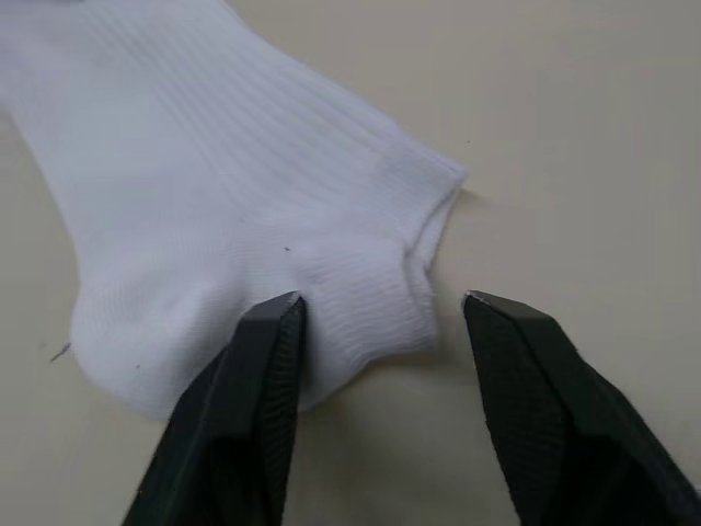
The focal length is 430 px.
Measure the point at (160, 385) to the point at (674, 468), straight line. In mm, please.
Around 89 mm.
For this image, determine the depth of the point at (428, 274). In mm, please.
About 95 mm.
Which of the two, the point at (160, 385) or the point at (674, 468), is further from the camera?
The point at (160, 385) is further.
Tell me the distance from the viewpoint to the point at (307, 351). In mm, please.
It's 88 mm away.
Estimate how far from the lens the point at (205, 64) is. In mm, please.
The camera is 135 mm from the point at (205, 64).
